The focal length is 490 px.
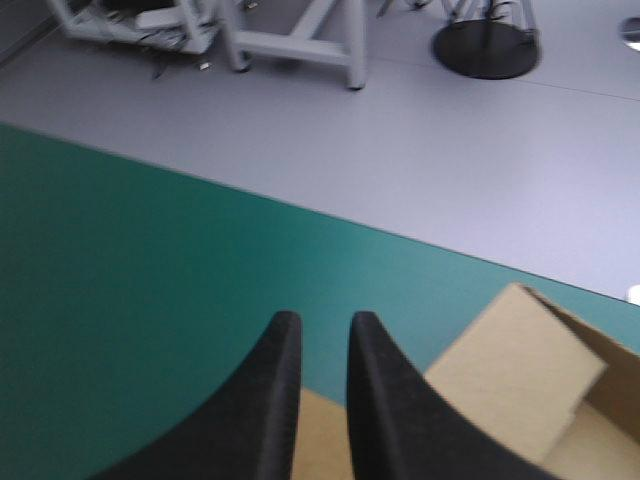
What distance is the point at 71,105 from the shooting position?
69.75 inches

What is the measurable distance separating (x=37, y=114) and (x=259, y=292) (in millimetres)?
1540

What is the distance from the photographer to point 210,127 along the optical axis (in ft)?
5.383

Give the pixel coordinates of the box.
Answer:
[510, 370]

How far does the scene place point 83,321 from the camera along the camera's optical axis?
0.586 m

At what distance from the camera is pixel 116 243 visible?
2.158 feet

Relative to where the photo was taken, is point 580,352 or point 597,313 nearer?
point 580,352

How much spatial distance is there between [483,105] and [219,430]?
1683mm

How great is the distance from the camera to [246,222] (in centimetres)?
66.8

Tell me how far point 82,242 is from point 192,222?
145 millimetres

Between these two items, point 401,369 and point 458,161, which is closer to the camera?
point 401,369

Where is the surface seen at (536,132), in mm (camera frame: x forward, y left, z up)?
(1513, -661, 256)

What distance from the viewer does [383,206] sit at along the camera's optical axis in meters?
1.371

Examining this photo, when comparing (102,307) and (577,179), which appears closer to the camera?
(102,307)

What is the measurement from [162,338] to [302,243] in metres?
0.203

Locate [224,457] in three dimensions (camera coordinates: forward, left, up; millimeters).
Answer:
(63, 12, -30)

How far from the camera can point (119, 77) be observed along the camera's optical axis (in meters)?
1.867

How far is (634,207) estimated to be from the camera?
4.281ft
